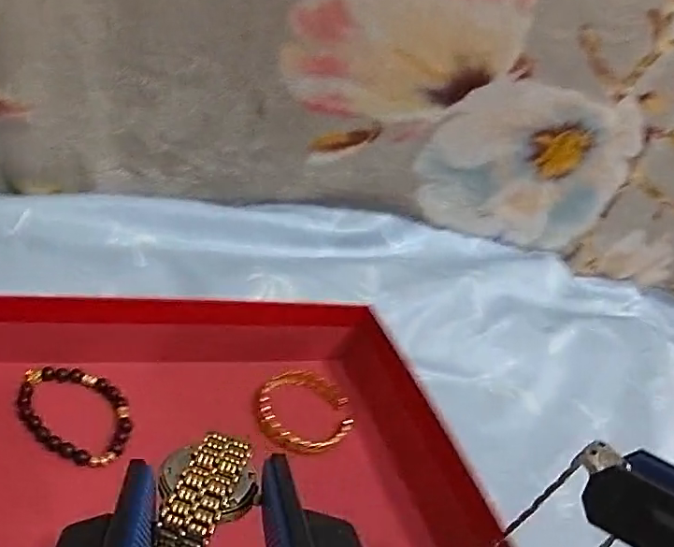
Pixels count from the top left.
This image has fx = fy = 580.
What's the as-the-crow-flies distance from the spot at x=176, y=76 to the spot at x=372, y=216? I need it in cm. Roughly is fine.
20 cm
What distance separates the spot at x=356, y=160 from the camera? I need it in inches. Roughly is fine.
18 in
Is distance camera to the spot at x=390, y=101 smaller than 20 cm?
no
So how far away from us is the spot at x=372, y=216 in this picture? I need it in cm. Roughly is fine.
49 cm
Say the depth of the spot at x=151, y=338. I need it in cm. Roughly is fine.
31 cm
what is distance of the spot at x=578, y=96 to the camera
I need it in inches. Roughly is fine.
17 in
